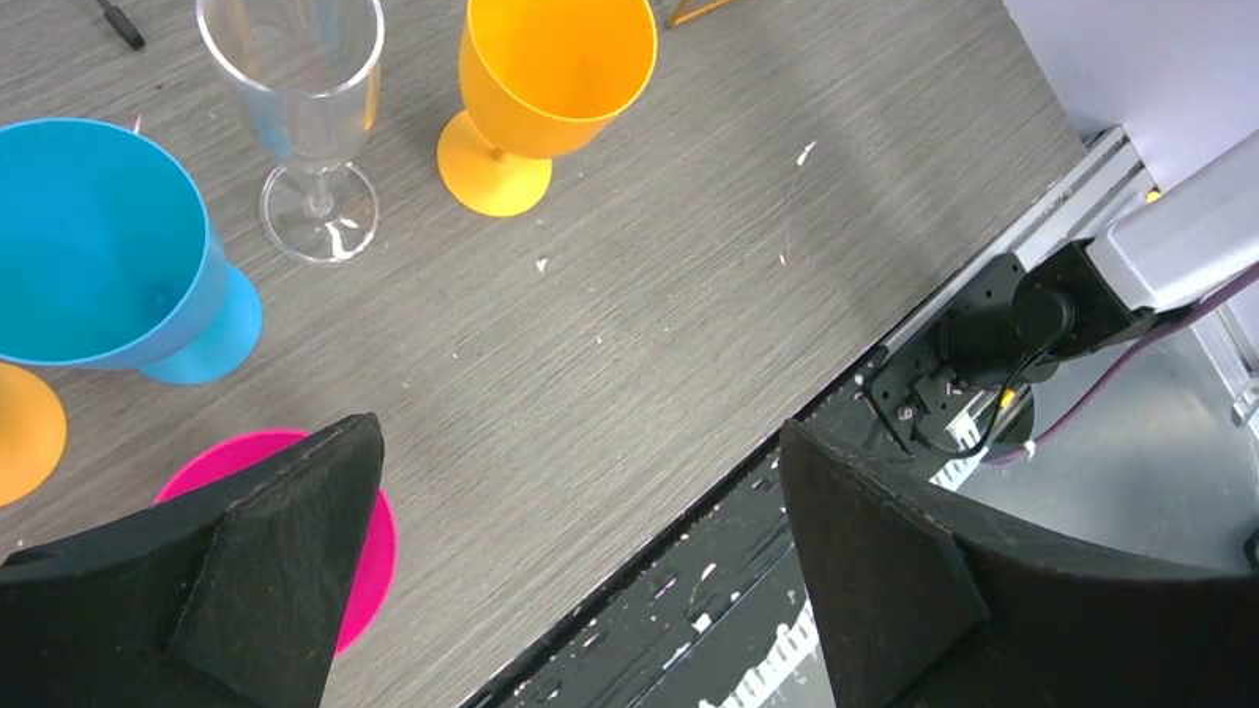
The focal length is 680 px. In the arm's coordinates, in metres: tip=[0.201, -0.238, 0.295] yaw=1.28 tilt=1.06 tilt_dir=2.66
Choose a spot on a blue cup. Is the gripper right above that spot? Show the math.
Blue cup: at (81, 276)
Going straight down, the gripper lands at: (431, 445)
Error right in the image ≈ -0.161 m
Error up in the image ≈ 0.071 m
Image right, in the arm's axes = (cos(yaw), sin(yaw)) = (cos(1.28), sin(1.28)) = (0.287, 0.958)
Image up, in the arm's axes = (-sin(yaw), cos(yaw)) = (-0.958, 0.287)
Move = error right · image right + error up · image up = -0.161 · (0.287, 0.958) + 0.071 · (-0.958, 0.287) = (-0.114, -0.134) m
Target = tip + move = (0.201, -0.238) + (-0.114, -0.134) = (0.087, -0.372) m
Length of the move = √((-0.114)² + (-0.134)²) = 0.176 m
Lined up (within 0.02 m)? 0.176 ≥ 0.02, so no
